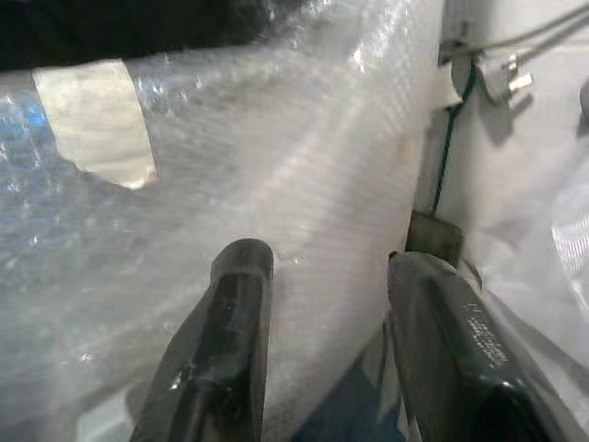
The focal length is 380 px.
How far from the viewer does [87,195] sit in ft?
0.473

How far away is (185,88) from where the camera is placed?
6.47 inches

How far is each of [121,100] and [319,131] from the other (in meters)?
0.114

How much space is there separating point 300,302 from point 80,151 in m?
0.159

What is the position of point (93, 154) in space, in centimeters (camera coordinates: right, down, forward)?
(-7.7, -2.5, 14.2)

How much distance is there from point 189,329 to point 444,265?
5.8 cm

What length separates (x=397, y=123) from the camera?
291 mm

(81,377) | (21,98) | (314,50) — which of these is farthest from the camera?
(314,50)

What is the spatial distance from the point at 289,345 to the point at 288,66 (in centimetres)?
17.6

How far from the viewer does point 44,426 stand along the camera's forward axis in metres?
0.158

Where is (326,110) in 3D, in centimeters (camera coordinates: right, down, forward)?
(1.8, -6.6, 22.6)

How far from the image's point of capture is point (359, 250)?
291 mm

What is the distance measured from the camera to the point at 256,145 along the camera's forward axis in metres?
0.194

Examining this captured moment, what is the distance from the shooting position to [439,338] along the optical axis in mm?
66

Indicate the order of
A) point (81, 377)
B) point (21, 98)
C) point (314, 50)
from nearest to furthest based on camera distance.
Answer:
point (21, 98)
point (81, 377)
point (314, 50)

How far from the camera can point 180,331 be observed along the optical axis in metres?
0.065

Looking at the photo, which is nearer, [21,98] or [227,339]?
[227,339]

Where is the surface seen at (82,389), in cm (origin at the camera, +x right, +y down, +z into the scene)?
(-9.4, 7.4, 16.3)

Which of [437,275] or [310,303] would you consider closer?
[437,275]

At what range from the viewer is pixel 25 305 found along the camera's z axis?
141mm

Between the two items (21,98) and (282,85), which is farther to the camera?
(282,85)

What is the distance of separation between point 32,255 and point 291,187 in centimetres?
12.7

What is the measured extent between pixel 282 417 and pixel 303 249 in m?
0.137
